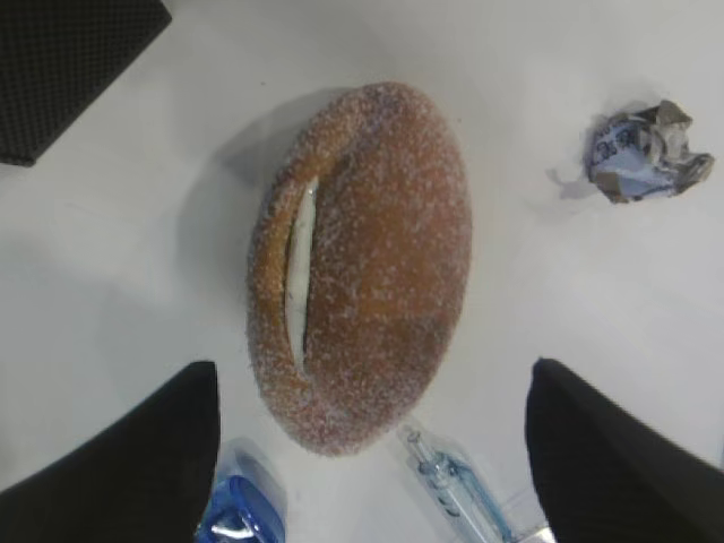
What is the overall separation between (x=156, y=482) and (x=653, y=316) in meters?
0.182

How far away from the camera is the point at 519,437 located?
0.203 meters

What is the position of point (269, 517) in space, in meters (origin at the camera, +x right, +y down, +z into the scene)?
(-0.031, 0.088, 0.188)

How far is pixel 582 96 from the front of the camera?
20.0cm

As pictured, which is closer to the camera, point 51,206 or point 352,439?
point 352,439

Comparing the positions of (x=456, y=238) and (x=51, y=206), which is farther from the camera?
(x=51, y=206)

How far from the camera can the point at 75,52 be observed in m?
0.158

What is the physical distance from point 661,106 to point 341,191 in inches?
4.99

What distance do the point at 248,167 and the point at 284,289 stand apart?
67 millimetres

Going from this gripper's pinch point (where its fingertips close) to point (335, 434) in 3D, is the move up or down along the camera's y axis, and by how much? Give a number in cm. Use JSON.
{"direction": "down", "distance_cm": 1.9}

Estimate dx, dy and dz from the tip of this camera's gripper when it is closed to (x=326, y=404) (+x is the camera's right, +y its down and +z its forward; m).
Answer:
(-0.012, 0.008, 0.028)

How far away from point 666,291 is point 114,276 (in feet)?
0.643

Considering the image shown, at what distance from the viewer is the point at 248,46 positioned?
19.0 cm

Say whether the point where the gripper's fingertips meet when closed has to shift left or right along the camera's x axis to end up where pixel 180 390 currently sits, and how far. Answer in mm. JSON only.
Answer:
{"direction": "left", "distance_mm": 35}

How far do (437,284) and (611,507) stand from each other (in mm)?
64

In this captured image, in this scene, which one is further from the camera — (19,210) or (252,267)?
(19,210)

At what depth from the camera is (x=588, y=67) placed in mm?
200

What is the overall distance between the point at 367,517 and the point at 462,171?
128 millimetres

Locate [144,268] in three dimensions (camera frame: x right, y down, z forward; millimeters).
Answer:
(-74, 5, 190)

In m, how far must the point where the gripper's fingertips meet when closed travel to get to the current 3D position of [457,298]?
0.039

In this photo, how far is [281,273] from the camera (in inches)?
5.49

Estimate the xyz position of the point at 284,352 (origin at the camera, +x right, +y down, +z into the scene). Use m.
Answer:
(-0.020, 0.025, 0.142)

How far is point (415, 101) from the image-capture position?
15.6 centimetres

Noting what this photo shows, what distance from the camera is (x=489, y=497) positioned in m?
0.198

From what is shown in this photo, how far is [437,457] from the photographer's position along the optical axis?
0.647ft
